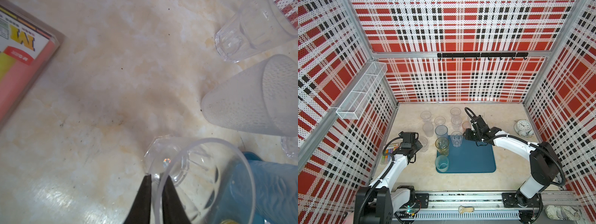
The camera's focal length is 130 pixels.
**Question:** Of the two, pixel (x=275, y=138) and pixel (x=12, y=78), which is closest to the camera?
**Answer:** Pixel (x=12, y=78).

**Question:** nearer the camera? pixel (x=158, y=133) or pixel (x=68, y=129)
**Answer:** Pixel (x=68, y=129).

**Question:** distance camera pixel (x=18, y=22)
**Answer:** Approx. 13.0 centimeters.

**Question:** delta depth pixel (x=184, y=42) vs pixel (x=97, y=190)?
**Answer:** Approx. 5.6 centimeters.

